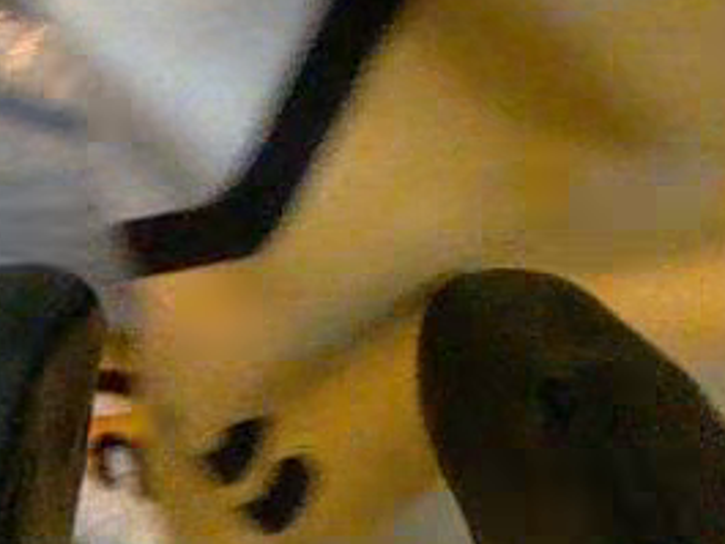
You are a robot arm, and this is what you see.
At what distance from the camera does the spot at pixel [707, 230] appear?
Its depth is about 10.4 cm.
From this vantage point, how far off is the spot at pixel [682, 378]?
It's about 8.3 cm away.
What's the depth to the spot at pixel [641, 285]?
The depth is 10.8 cm.
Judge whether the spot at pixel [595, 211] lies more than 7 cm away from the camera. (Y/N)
Y
